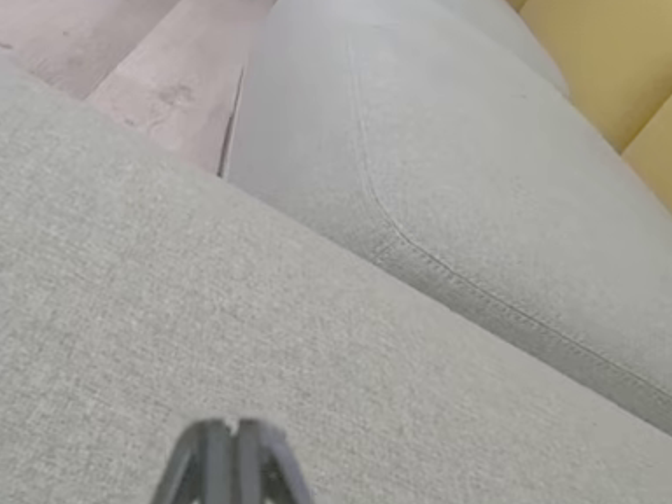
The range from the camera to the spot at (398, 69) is 37.5 inches.
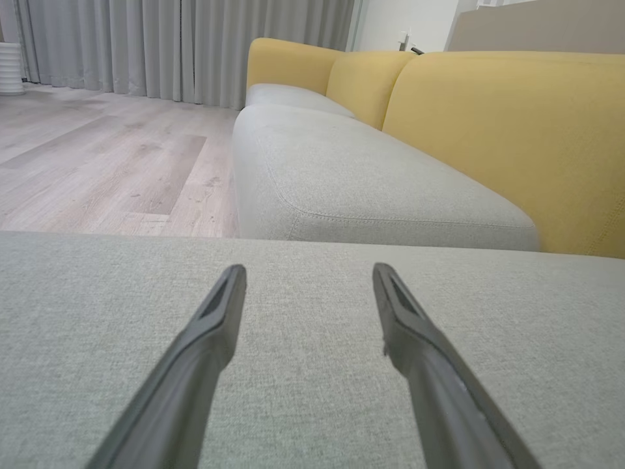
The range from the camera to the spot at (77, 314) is 7.1 inches.
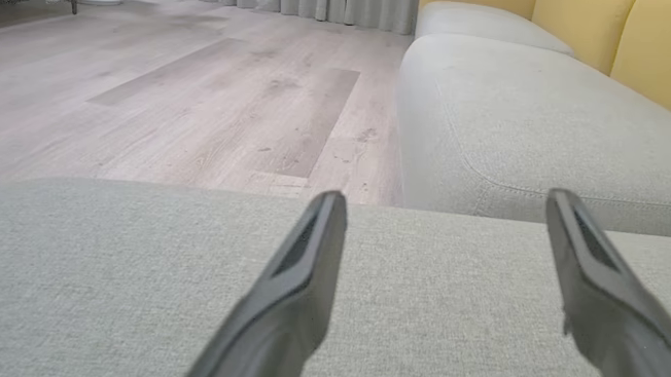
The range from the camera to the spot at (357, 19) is 141.8 inches.
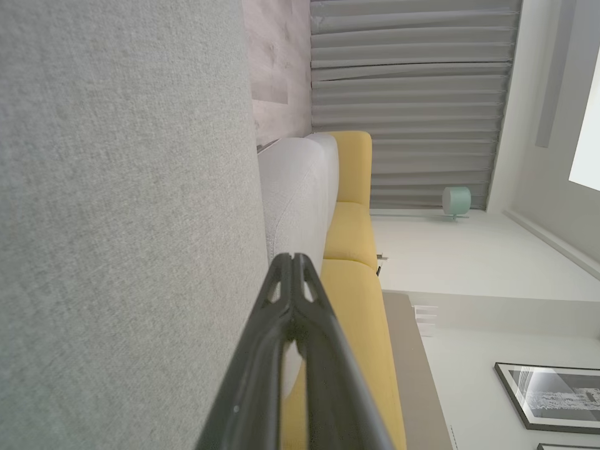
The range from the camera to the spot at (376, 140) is 140.8 inches.
